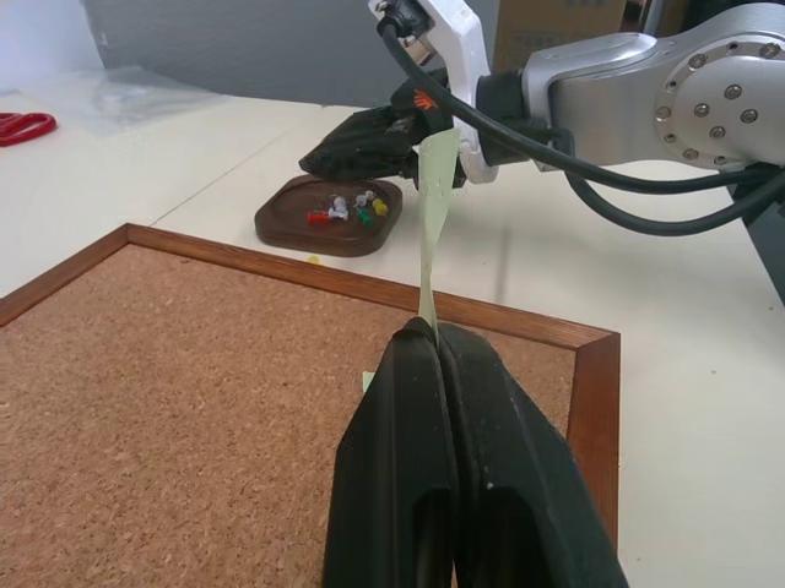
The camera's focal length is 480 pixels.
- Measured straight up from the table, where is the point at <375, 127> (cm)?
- 7.5 cm.
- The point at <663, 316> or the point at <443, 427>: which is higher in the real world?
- The point at <443, 427>.
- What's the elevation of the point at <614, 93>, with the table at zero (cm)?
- 10.5 cm.
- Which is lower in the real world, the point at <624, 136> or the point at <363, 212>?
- The point at <363, 212>.
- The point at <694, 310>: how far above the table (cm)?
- 0.0 cm.
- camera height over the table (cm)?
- 16.1 cm.
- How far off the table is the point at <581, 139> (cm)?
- 8.2 cm.
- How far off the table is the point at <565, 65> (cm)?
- 11.4 cm.
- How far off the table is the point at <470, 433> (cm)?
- 10.9 cm.
